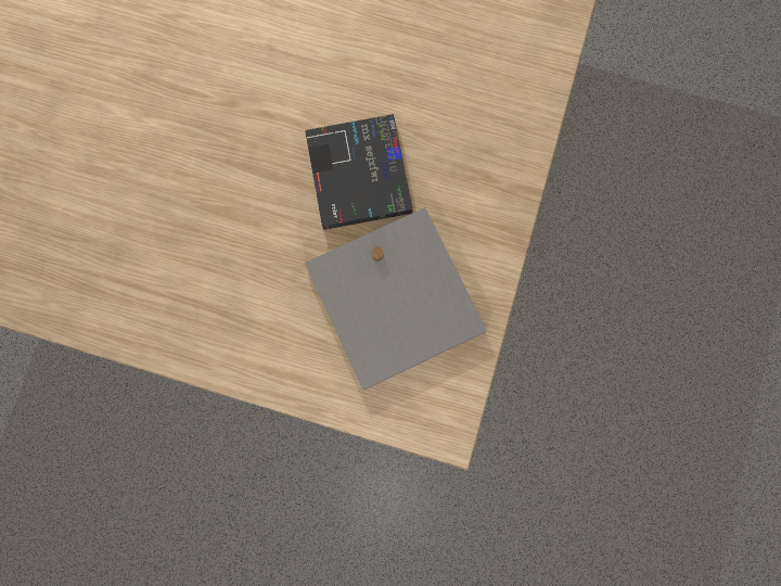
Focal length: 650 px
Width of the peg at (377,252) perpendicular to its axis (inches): 0.7
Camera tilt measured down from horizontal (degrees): 81
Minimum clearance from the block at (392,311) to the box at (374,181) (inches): 0.2
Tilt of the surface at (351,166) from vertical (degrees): 90
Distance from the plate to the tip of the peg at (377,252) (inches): 0.7
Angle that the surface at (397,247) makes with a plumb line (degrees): 90
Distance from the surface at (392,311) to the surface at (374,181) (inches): 8.3
